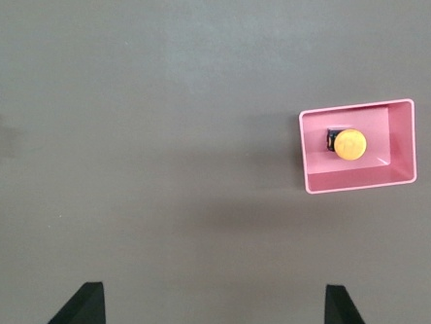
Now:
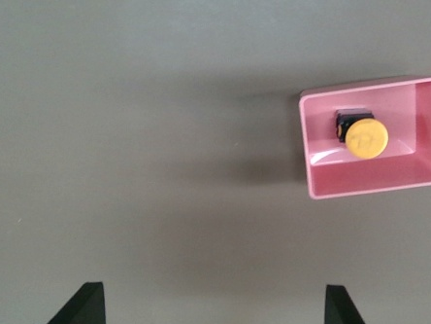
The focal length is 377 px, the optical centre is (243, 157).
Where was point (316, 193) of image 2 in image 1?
[312, 189]
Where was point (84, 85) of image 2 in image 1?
[129, 103]
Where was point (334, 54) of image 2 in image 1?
[325, 84]
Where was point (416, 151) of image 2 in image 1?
[391, 163]
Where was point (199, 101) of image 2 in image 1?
[219, 118]
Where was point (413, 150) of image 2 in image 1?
[388, 162]
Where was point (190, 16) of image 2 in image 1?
[216, 53]
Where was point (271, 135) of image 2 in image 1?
[275, 147]
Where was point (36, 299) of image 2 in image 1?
[64, 290]
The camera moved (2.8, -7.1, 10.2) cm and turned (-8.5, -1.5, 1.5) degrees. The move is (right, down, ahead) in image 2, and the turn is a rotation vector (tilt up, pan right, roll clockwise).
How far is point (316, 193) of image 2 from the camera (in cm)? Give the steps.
Same point in image 1: (312, 189)
Lens distortion: small
Without the rotation = (312, 189) rotated by (8.5, 1.5, -1.5) degrees = (322, 131)
Disparity in y = 131 - 193 = -62 px
Pixels from centre = 131 - 157 = -26 px
Depth = (focal length × move down - pixels from centre × move ahead) / disparity = (377 × (-7.1) - (-26) × 10.2) / (-62) = (-2676.7 - (-265.2)) / (-62) = -2411.5 / (-62) = 38.9 cm
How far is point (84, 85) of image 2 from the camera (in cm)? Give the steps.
Same point in image 1: (129, 103)
Lens distortion: small
Without the rotation = (129, 103) rotated by (8.5, 1.5, -1.5) degrees = (134, 48)
Disparity in x = 134 - 84 = 50 px
Pixels from centre = 134 - 243 = -109 px
Depth = (focal length × move right - pixels from centre × move ahead) / disparity = (377 × 2.8 - (-109) × 10.2) / 50 = (1055.6 - (-1111.8)) / 50 = 2167.4 / 50 = 43.3 cm
